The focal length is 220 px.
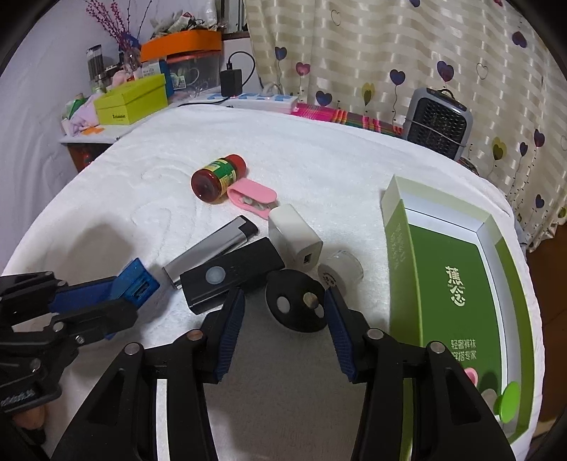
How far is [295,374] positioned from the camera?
109 mm

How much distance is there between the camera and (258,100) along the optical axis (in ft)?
1.27

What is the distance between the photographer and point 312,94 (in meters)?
0.53

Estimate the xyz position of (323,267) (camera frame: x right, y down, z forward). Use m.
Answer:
(0.026, 0.019, 0.137)

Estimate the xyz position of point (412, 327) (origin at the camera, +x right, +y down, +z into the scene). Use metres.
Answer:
(0.071, 0.049, 0.096)

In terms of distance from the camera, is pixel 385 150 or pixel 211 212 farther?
pixel 385 150

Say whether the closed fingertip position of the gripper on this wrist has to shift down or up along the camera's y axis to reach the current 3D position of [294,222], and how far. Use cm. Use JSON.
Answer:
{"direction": "up", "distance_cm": 4.6}

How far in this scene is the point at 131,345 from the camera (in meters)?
0.06

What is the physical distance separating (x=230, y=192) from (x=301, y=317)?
0.414 feet

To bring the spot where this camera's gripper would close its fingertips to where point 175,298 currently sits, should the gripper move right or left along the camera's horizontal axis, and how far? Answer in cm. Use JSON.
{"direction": "left", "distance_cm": 7.5}

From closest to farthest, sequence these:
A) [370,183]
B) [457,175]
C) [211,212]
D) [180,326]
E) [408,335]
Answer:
[408,335] → [180,326] → [211,212] → [370,183] → [457,175]

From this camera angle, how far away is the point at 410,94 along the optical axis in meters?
0.41

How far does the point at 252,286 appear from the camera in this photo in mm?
127

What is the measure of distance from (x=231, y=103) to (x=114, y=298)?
1.453 ft

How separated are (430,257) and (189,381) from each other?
194 millimetres

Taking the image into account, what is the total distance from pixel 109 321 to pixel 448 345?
0.21 metres

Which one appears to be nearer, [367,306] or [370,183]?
[367,306]

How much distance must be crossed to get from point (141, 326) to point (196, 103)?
1.569 ft

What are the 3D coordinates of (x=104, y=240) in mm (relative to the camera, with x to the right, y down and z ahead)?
(-173, 3, 159)

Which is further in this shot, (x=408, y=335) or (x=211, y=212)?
(x=211, y=212)

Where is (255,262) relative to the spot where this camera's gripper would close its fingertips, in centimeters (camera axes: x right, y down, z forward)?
(-1.8, -2.1, 0.4)

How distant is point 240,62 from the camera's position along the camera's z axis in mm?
571

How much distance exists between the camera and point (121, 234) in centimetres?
16.5

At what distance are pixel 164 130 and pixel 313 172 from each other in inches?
10.77

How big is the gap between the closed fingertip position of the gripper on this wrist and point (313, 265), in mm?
35

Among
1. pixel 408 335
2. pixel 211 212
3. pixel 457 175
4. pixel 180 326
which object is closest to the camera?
pixel 408 335

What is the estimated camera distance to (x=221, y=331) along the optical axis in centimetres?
7.7
